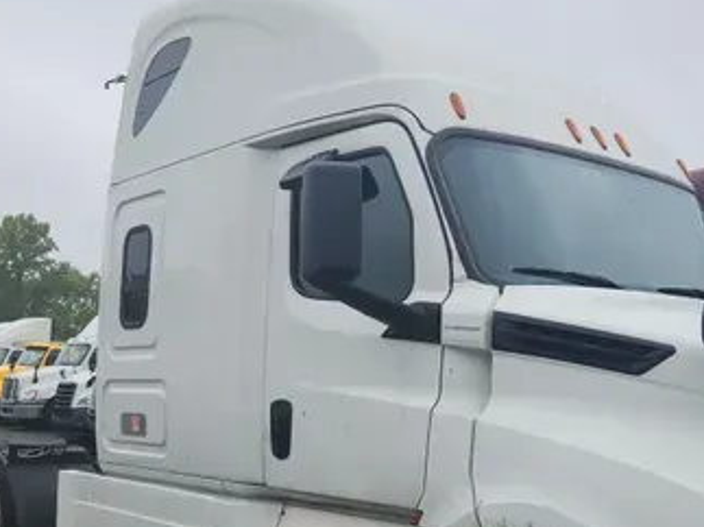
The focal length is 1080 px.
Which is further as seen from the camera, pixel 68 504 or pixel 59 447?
pixel 59 447

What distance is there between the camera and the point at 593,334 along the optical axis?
3.34 metres

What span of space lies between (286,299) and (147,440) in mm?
1435

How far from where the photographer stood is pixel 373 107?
429cm

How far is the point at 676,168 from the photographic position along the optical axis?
16.5ft

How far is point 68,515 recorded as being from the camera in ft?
20.4

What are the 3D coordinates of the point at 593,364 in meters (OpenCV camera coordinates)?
(0.75, 0.31, 3.32)

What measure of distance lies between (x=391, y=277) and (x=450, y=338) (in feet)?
1.30

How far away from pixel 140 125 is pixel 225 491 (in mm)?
2168

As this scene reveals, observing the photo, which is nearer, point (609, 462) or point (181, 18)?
point (609, 462)

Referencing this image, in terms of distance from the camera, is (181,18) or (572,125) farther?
(181,18)

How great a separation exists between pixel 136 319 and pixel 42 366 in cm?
2208

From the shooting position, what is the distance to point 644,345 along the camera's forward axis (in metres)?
3.23

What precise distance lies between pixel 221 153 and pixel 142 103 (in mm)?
1073

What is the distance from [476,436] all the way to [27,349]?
96.2 feet

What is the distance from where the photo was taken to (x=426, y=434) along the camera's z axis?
374cm

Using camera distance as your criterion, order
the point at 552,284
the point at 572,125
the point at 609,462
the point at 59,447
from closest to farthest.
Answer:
the point at 609,462 → the point at 552,284 → the point at 572,125 → the point at 59,447

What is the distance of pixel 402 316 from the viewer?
385 centimetres

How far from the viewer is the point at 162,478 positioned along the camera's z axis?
17.7 feet

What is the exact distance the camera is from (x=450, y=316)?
3.73 meters

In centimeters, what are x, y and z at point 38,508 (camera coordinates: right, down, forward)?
(-209, 163, 718)

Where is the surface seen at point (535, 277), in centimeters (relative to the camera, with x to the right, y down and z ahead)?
(64, 5, 378)

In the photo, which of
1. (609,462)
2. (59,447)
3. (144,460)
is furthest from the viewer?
(59,447)
